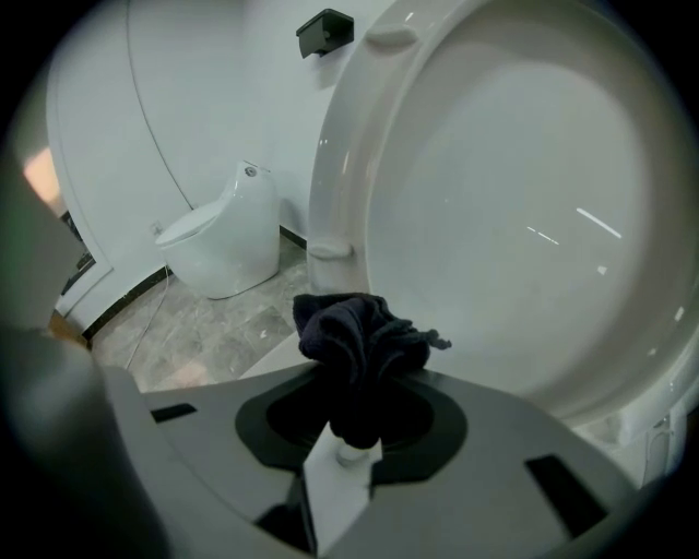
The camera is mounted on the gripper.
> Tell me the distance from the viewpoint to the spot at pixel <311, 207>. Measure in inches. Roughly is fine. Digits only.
5
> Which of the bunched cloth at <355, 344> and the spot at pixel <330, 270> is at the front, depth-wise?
bunched cloth at <355, 344>
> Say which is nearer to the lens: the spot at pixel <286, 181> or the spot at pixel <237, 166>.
spot at pixel <237, 166>
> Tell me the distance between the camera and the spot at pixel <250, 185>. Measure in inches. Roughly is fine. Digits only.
22
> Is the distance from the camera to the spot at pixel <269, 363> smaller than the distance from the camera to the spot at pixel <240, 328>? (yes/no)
yes
